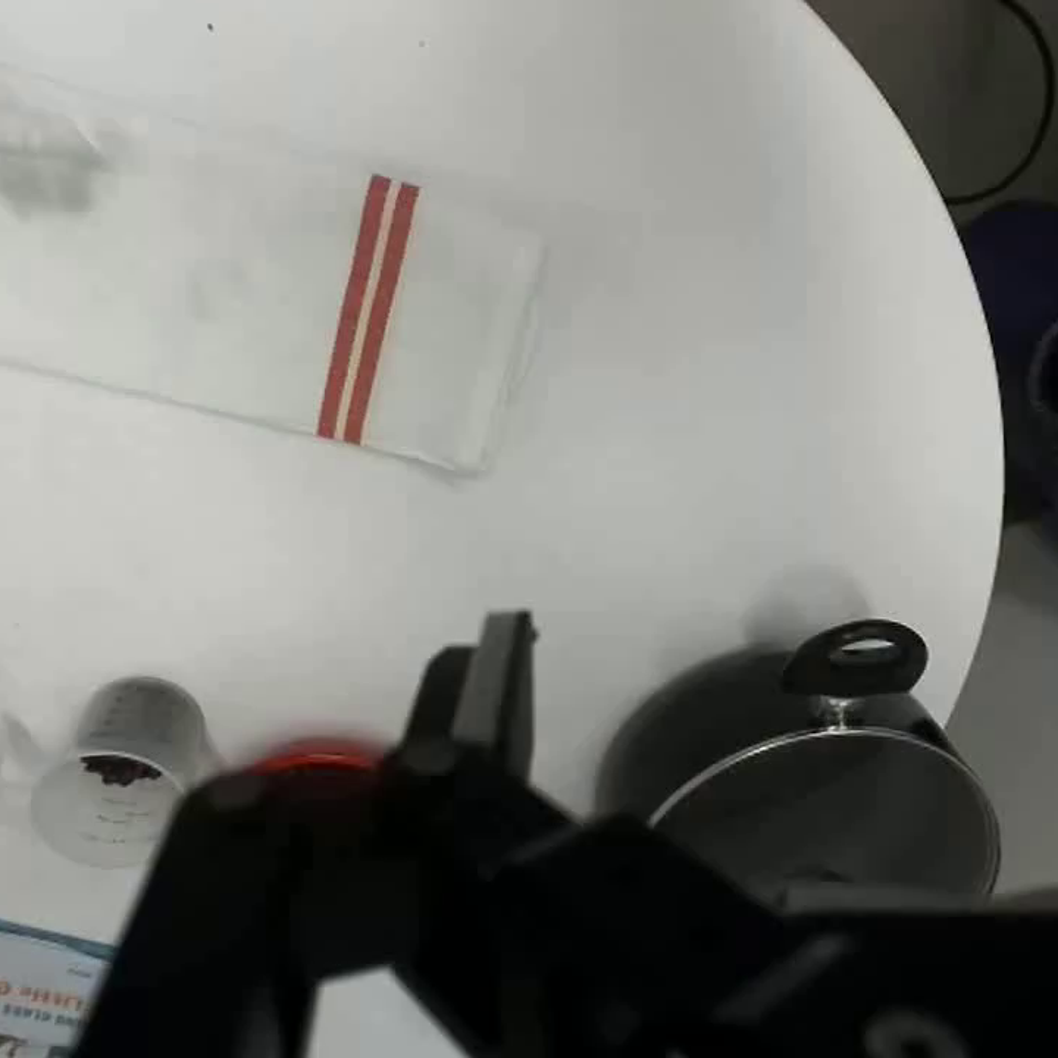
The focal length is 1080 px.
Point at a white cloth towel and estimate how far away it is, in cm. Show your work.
Position in the image: (112, 247)
Edges: (125, 391), (187, 123)
Size in pixels = √((187 − 125)² + (391 − 123)²) = 275 px
Physical size ≈ 14.0 cm
Distance from the camera = focal length × physical size ÷ size in pixels = 1080 × 14.0 ÷ 275 = 55.0 cm
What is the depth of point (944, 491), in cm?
66.2
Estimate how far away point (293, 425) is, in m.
0.583
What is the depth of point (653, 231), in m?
0.570
